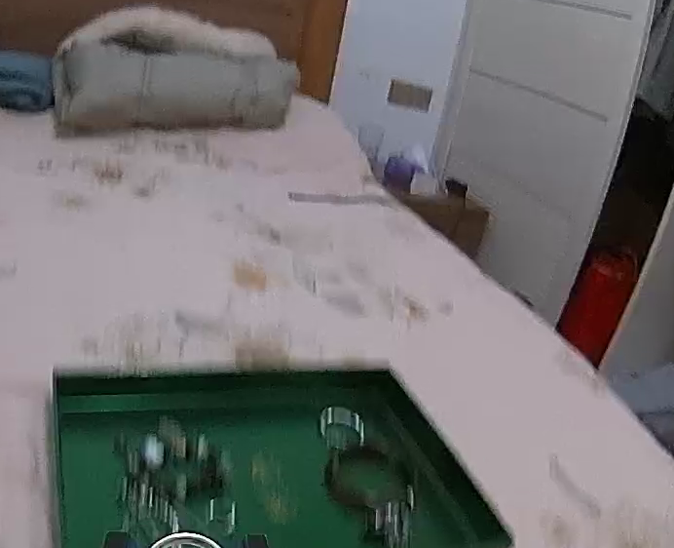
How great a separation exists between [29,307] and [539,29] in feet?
5.517

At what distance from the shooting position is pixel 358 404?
539 mm

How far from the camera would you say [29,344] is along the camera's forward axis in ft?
1.587

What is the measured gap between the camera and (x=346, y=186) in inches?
49.91

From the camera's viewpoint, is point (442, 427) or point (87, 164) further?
point (87, 164)

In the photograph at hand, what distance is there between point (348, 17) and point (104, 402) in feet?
5.477

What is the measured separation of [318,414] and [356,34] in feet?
5.305

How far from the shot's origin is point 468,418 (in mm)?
565

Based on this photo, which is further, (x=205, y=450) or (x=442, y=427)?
(x=442, y=427)

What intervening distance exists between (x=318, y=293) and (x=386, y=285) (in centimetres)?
13.0

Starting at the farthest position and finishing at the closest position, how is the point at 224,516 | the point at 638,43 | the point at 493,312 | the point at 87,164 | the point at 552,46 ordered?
the point at 552,46 → the point at 638,43 → the point at 87,164 → the point at 493,312 → the point at 224,516

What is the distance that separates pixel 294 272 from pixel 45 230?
33.3 centimetres

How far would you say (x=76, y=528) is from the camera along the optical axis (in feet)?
1.062

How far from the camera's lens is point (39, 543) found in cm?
30.0

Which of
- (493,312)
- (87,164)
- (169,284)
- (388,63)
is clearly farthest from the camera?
(388,63)

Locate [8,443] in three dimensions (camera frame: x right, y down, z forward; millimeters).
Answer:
(-231, 116, 366)

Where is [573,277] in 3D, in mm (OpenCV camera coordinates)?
(657, -16, 1578)

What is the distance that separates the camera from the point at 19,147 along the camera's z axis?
3.455ft

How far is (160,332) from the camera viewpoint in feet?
1.832

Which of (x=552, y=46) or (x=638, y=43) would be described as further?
(x=552, y=46)

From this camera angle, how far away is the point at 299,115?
4.858 ft

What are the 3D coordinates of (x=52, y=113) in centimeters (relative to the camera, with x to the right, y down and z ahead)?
(-62.5, -39.4, 124.1)

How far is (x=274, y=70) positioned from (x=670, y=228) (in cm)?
104.4
